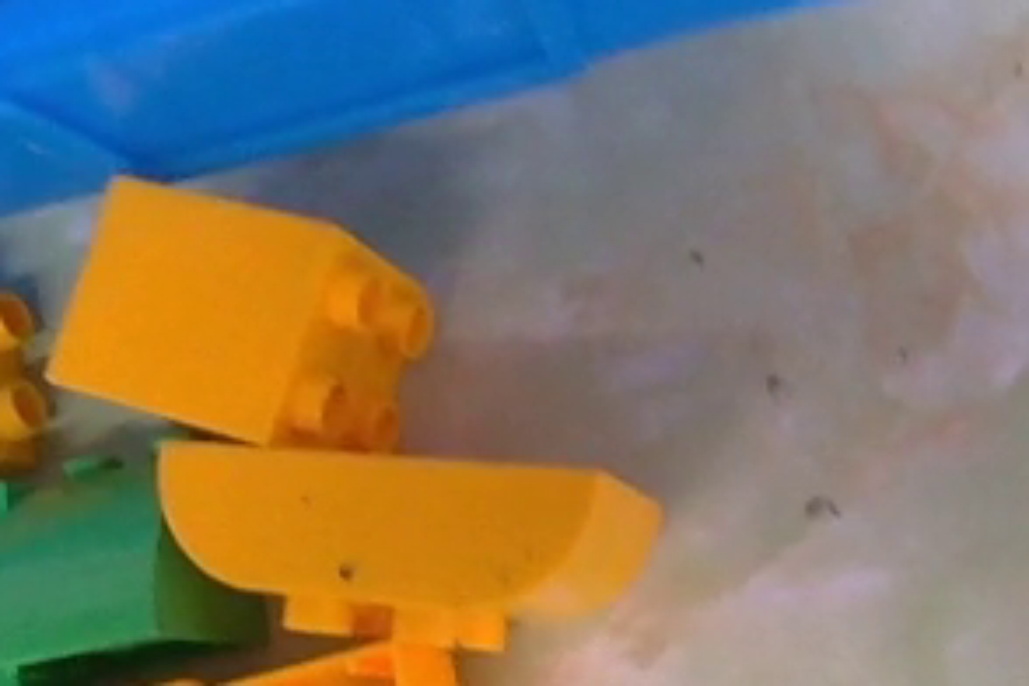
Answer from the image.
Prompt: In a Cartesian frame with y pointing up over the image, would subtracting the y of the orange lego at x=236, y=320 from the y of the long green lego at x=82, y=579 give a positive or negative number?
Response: negative

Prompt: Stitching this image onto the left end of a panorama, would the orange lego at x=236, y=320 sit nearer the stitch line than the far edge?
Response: no

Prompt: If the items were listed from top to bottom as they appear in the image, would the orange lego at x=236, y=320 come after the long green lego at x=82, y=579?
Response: no

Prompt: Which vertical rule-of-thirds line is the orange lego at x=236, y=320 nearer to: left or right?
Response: left

